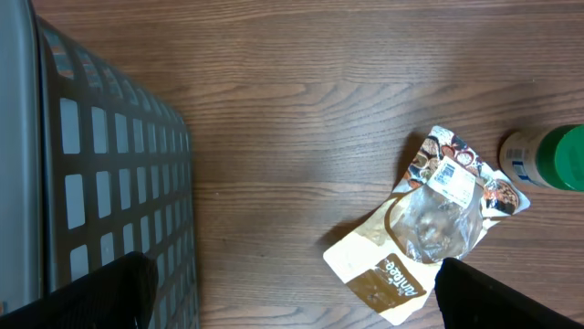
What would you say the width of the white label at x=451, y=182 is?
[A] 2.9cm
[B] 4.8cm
B
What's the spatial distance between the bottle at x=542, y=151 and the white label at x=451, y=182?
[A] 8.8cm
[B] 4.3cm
A
